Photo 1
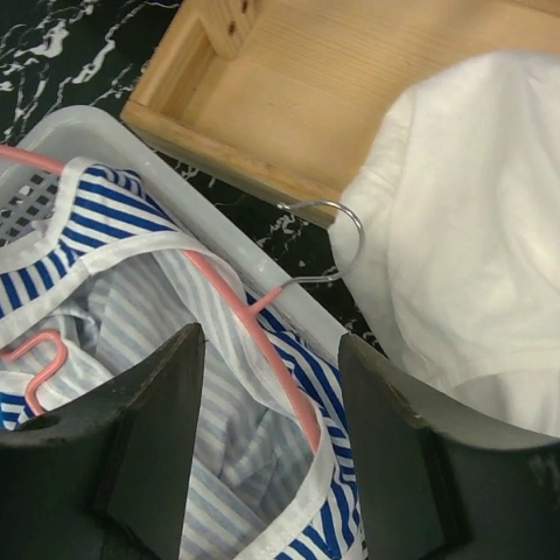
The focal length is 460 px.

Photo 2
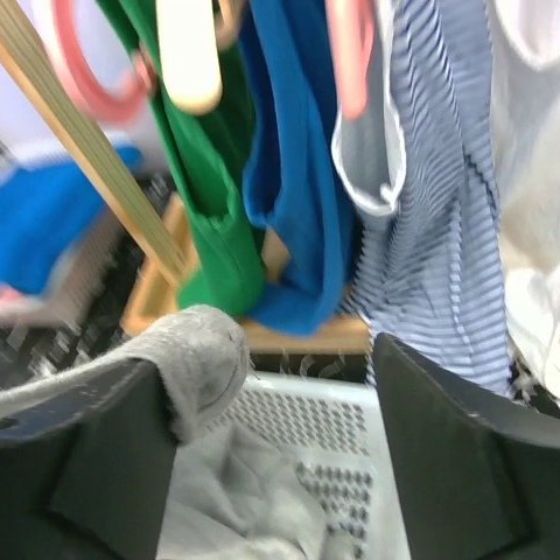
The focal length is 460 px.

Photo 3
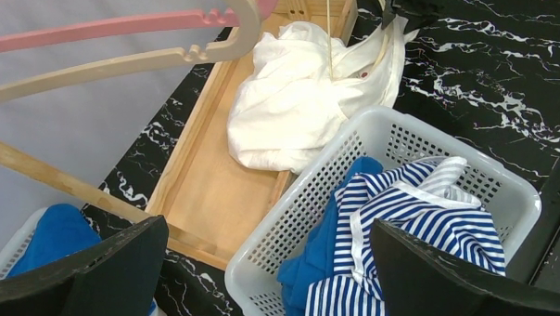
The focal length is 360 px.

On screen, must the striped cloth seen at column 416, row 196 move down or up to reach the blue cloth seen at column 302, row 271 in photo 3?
down
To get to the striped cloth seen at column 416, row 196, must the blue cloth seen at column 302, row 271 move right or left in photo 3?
right
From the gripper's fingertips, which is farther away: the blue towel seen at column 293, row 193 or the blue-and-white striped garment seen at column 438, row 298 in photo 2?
blue-and-white striped garment
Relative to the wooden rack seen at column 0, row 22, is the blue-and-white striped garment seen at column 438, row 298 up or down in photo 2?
down
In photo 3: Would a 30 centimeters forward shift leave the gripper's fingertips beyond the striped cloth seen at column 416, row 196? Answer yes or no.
yes
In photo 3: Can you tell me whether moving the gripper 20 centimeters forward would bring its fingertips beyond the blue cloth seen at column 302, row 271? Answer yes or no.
yes
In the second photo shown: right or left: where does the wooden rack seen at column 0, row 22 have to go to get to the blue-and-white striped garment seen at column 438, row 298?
right
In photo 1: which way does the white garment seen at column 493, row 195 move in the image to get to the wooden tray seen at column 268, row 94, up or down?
up
